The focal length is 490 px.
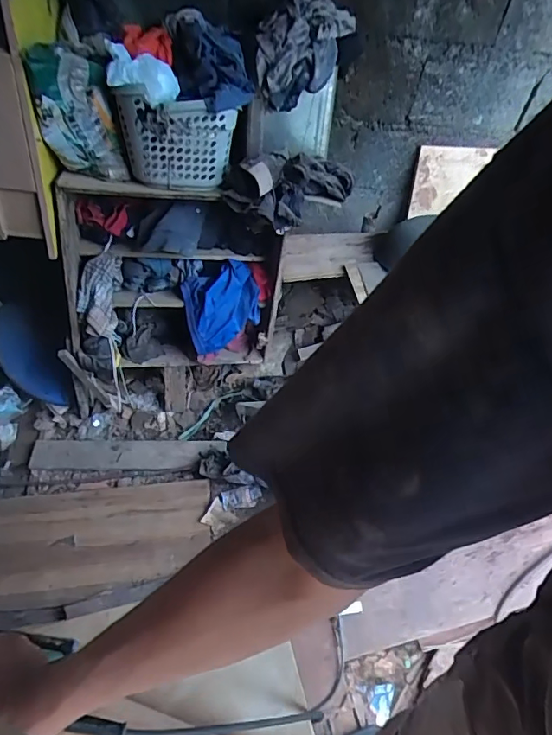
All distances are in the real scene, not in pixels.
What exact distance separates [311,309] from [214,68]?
806mm

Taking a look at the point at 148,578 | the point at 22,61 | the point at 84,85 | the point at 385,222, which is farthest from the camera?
the point at 385,222

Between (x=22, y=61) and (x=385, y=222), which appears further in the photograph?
(x=385, y=222)

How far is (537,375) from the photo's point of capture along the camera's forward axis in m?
0.17

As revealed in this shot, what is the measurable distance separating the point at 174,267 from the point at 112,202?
27.2cm

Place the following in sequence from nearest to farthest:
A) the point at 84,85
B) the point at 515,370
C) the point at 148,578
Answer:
the point at 515,370 → the point at 84,85 → the point at 148,578

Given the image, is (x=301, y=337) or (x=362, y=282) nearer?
(x=362, y=282)

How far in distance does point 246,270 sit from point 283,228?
230mm

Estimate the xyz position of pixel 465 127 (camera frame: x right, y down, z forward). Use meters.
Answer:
(0.625, -0.790, 1.625)

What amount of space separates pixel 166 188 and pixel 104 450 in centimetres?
85.7

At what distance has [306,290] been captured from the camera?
173.6 centimetres

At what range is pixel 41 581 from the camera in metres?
1.37

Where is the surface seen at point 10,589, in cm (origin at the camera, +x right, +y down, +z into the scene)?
(-73.3, 61.3, 136.4)

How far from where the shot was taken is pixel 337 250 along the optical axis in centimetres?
159.7

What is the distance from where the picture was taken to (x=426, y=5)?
1.33m

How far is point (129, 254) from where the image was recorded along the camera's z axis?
1.49 metres

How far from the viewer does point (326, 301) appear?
1.74 m

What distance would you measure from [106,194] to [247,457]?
1.19 m

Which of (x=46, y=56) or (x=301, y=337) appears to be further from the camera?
(x=301, y=337)

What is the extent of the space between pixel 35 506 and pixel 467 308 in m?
1.63

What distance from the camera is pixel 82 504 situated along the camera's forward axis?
1509mm

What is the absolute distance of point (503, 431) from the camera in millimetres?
191

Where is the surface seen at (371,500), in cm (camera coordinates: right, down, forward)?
(4.4, 6.1, 22.7)
